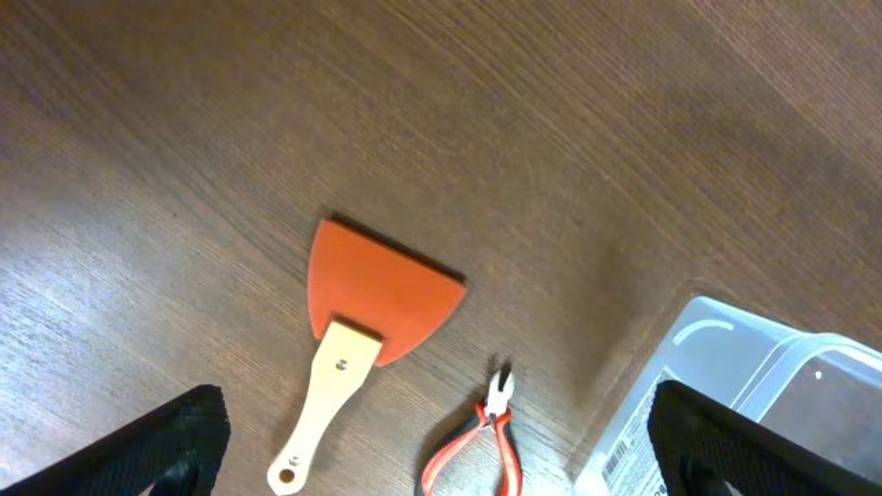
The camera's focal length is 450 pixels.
If the wooden handle at pixel [347, 352] and the red-handled pliers at pixel [491, 408] were accidentally swapped, on which side of the red-handled pliers at pixel [491, 408] would the wooden handle at pixel [347, 352] then be, left or right?
=> Right.
From the camera's view, the wooden handle at pixel [347, 352] is not on which side of the red-handled pliers at pixel [491, 408]: right or left?
=> Right.
